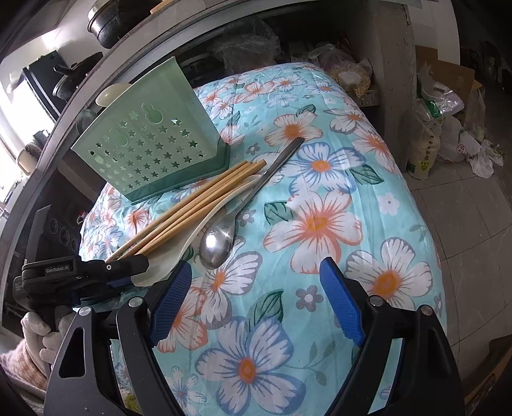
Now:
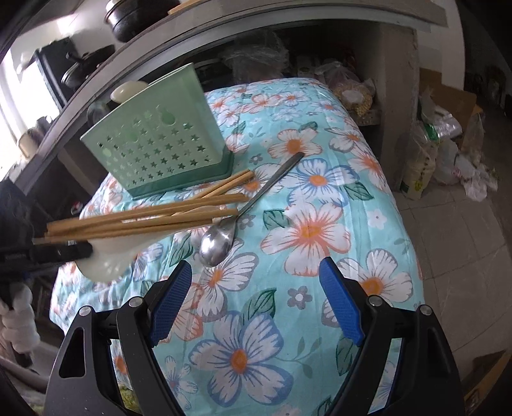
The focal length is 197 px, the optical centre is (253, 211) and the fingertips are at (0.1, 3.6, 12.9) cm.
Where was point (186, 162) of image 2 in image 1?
[179, 160]
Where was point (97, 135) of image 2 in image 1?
[86, 143]
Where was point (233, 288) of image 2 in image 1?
[237, 292]
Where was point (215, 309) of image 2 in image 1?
[219, 315]
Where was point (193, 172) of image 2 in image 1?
[188, 169]
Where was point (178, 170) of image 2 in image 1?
[172, 169]
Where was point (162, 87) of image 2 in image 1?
[145, 84]
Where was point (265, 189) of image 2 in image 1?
[264, 180]
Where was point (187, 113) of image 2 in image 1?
[174, 108]
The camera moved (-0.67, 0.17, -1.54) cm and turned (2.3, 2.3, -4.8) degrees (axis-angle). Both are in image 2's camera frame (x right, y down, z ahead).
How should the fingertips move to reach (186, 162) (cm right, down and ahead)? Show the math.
Match in image 1: (179, 160)
Lens distortion: small
Without the rotation = (179, 160) rotated by (-2.3, -2.3, 4.8) degrees = (175, 161)
Parallax in x = 175 − 186 = -11 px
Pixels from centre = 175 − 253 = -78 px
Depth = (focal length × move right − pixels from centre × move ahead) ÷ parallax = (197 × (-0.67) − (-78) × (-1.54)) ÷ (-11) = (-131.99 − 120.12) ÷ (-11) = -252.11 ÷ (-11) = 22.9 cm
Right of the camera ≈ -8.4 cm
Down from the camera ≈ -6.1 cm
From the fingertips = (right, down, depth) − fingertips = (-8.4, -6.1, 22.9) − (0.1, 3.6, 12.9) = (-8.5, -9.7, 10.0) cm
Would closing now pinch that exact spot? no
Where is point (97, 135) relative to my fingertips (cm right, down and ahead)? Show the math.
Match in image 1: (86, 143)
Lens distortion: too large to triangulate
Estimated depth ≈ 18.5 cm
Right of the camera ≈ -20.7 cm
Down from the camera ≈ -10.0 cm
From the fingertips = (right, down, depth) − fingertips = (-20.7, -10.0, 18.5) − (0.1, 3.6, 12.9) = (-20.8, -13.6, 5.6) cm
Would closing now pinch that exact spot? no
